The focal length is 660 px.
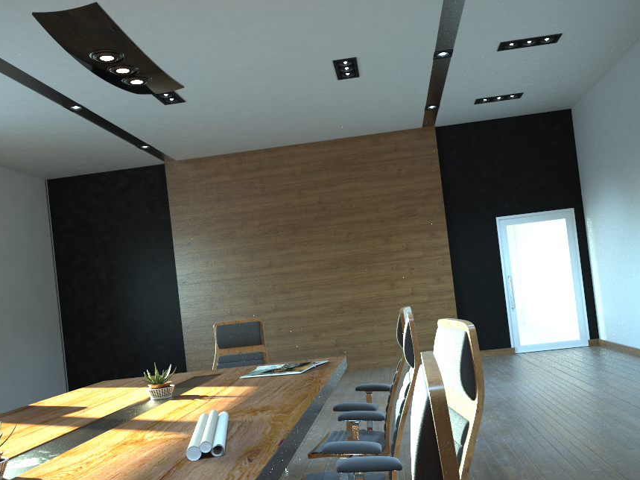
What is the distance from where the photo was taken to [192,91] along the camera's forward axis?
7645 millimetres

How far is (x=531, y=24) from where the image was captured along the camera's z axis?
6.76m

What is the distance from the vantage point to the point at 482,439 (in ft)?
16.3

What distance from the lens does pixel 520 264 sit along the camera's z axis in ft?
33.9

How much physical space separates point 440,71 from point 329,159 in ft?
10.3

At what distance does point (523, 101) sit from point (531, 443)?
6.26 meters

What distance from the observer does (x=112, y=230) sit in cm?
1111

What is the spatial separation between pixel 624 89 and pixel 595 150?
145cm

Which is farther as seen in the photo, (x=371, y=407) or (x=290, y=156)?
(x=290, y=156)

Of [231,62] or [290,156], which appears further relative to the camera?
[290,156]

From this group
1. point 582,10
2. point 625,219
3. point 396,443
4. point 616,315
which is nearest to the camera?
point 396,443

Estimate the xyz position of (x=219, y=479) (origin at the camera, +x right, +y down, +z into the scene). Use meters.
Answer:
(-0.26, 0.61, 1.65)

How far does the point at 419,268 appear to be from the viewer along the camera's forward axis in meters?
10.4

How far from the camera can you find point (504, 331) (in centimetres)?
1027

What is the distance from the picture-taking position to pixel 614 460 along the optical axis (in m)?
4.05

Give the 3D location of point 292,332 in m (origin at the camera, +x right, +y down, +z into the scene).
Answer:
(-0.44, 1.48, 10.54)

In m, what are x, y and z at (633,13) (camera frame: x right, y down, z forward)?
(3.16, -2.28, 6.74)

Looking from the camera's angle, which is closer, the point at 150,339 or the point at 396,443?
the point at 396,443

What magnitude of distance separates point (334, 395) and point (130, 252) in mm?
4799

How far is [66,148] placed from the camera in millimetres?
9493

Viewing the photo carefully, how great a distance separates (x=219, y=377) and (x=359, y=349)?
6.47 m

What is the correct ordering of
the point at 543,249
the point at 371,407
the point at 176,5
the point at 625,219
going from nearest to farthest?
the point at 371,407 → the point at 176,5 → the point at 625,219 → the point at 543,249

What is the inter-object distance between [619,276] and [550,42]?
11.4 ft
